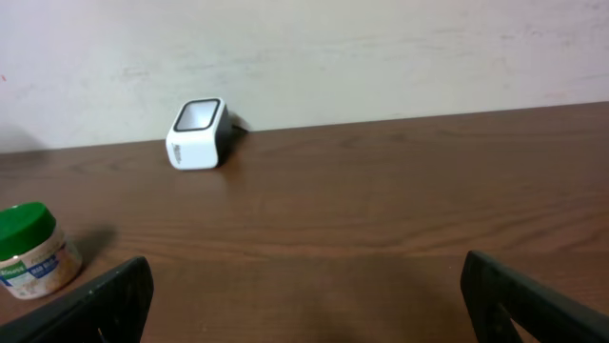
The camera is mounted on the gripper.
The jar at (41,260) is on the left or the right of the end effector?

The answer is left.

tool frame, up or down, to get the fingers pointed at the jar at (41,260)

Go down.

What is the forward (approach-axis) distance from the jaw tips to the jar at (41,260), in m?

It's 0.166 metres.

